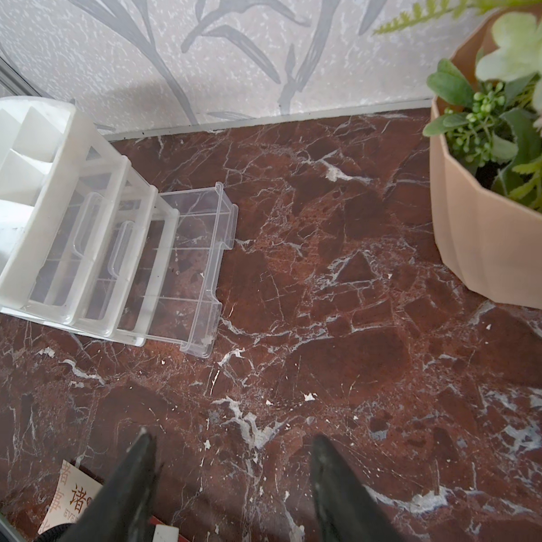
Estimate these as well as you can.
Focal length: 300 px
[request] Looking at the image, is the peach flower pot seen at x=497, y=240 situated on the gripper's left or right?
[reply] right
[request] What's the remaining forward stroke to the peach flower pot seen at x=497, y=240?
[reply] 136 millimeters
